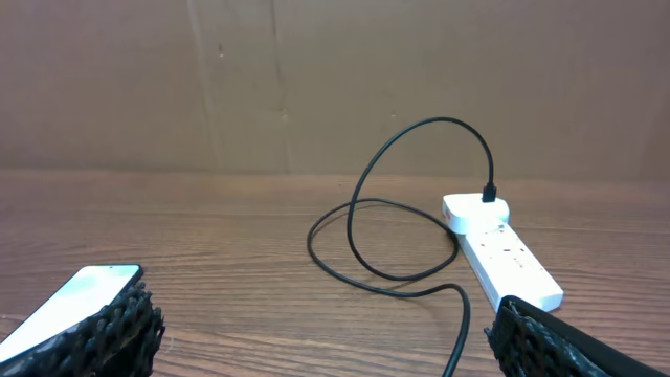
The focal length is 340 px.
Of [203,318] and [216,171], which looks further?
[216,171]

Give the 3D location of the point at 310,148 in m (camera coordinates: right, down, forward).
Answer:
(-0.040, -0.072, 0.632)

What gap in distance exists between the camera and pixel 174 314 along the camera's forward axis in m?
0.342

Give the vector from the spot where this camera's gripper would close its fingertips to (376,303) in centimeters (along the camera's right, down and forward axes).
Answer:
(4.5, 8.4, 25.1)

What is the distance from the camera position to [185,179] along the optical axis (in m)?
0.647

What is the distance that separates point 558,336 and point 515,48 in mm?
559

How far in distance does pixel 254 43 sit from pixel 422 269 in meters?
0.445

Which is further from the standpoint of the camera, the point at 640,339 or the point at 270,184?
the point at 270,184

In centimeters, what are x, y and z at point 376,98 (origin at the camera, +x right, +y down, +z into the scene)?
(7.5, -14.9, 57.7)

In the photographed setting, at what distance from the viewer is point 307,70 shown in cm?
57.4

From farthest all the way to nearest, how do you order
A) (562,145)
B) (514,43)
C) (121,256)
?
(562,145)
(514,43)
(121,256)

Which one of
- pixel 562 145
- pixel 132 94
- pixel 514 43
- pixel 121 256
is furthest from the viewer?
pixel 132 94

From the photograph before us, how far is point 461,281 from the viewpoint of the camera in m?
0.370

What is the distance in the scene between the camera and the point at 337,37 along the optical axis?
0.545 m

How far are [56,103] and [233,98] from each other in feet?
1.250

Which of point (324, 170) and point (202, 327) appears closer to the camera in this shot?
point (202, 327)

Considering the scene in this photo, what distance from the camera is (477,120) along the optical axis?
0.569m

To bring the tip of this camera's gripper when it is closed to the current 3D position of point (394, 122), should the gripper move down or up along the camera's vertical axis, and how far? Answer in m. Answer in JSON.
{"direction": "up", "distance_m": 0.147}

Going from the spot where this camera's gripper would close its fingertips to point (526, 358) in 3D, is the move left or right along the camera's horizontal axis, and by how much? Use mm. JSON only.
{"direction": "right", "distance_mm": 48}

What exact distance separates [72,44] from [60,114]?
0.504ft

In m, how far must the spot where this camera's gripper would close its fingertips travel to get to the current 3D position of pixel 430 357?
0.237

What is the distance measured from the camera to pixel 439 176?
616mm

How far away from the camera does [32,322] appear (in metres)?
0.328

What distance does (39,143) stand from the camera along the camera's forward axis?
72.2cm

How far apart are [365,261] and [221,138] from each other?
1.296 ft

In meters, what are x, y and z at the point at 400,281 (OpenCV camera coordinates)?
(0.075, 0.104, 0.374)

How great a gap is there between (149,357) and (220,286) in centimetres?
30.4
